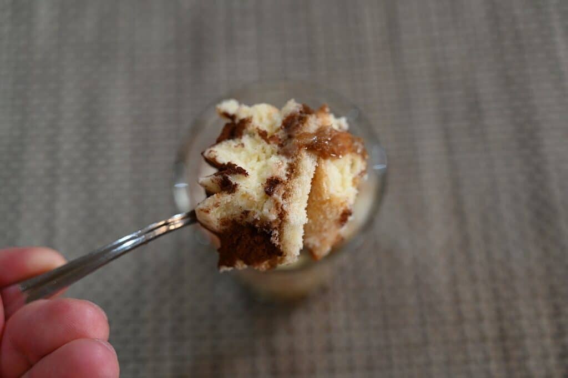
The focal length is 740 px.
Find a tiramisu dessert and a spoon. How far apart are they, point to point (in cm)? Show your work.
Tiramisu dessert: at (279, 183), depth ≈ 22.1 cm
Spoon: at (98, 258), depth ≈ 23.5 cm
Offset in the image plane ≈ 6.2 cm
Depth offset = 23.5 - 22.1 = 1.4 cm
Total distance = √(offset in the image plane² + depth offset²) = √(6.2² + 1.4²) = 6.4 cm
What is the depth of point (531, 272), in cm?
29.9
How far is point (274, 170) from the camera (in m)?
0.224
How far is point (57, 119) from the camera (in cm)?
31.9
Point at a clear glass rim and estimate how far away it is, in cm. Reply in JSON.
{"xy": [260, 85], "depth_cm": 27.8}
